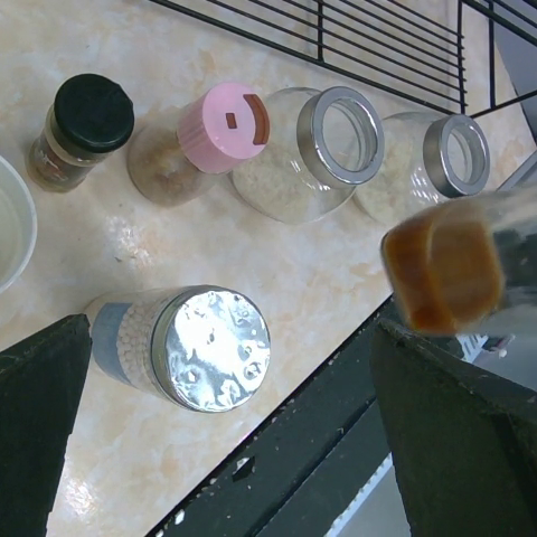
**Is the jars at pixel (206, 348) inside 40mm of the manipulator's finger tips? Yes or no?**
No.

